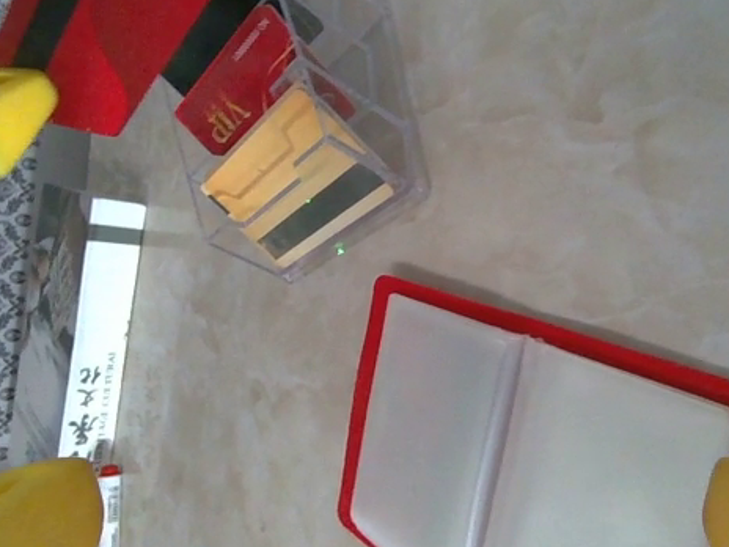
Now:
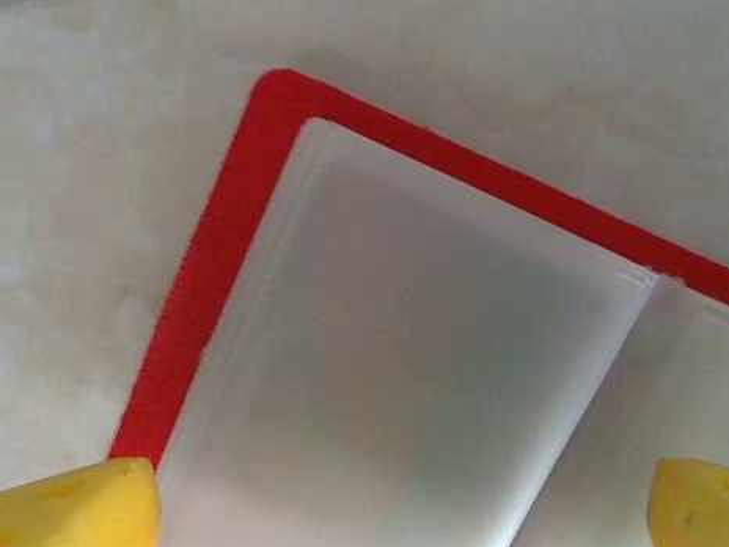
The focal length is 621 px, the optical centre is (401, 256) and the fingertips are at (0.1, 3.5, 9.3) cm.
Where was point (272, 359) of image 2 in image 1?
[388, 406]
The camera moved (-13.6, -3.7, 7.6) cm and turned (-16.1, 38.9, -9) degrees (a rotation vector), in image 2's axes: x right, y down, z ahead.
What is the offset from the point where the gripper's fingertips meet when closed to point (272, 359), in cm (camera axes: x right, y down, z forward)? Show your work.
In image 1: (388, 406)
Lens distortion: small
Corrected for the turn = (388, 406) rotated by (16.1, -38.9, 9) degrees = (-132, 194)
Shift in x = -132 − 272 = -404 px
Pixels from centre = -132 − 401 = -533 px
Depth = (focal length × move right − pixels from centre × move ahead) ÷ shift = (621 × (-13.6) − (-533) × 7.6) ÷ (-404) = (-8445.6 − (-4050.8)) ÷ (-404) = -4394.8 ÷ (-404) = 10.9 cm
Right of the camera = (x − centre x) × depth ÷ focal length = (272 − 401) × 10.9 ÷ 621 = -2.3 cm
Down from the camera = (y − centre y) × depth ÷ focal length = (359 − 256) × 10.9 ÷ 621 = 1.8 cm
From the fingertips = (right, down, depth) − fingertips = (-2.3, 1.8, 10.9) − (0.1, 3.5, 9.3) = (-2.4, -1.7, 1.6) cm
Between the fingers? no
